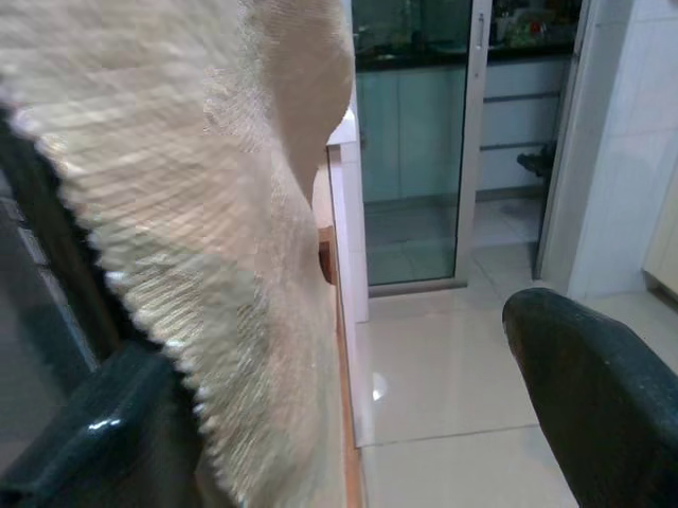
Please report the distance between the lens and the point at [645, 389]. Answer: 6.0 centimetres.
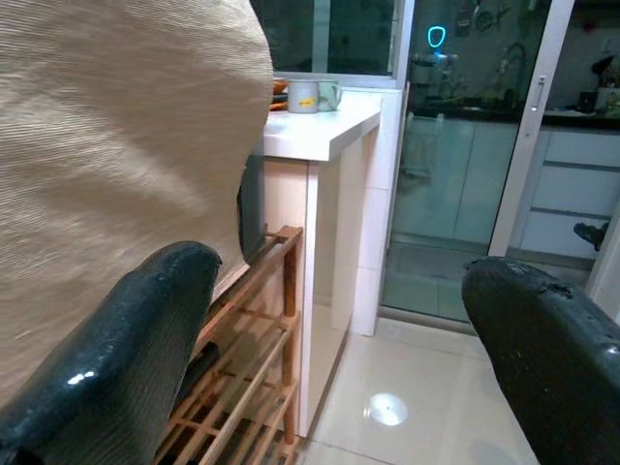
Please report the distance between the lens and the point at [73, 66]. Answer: 23.3 centimetres.
